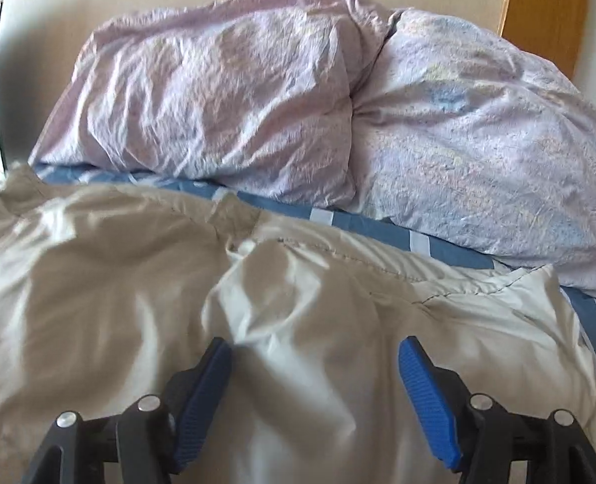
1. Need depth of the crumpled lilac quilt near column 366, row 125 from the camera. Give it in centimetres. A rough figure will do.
40 centimetres
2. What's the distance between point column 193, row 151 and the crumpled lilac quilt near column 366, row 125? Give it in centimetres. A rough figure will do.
24 centimetres
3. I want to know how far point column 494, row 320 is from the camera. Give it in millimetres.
151 millimetres
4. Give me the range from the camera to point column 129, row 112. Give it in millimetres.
384 millimetres
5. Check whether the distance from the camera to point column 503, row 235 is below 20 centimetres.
no
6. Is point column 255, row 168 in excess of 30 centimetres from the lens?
yes
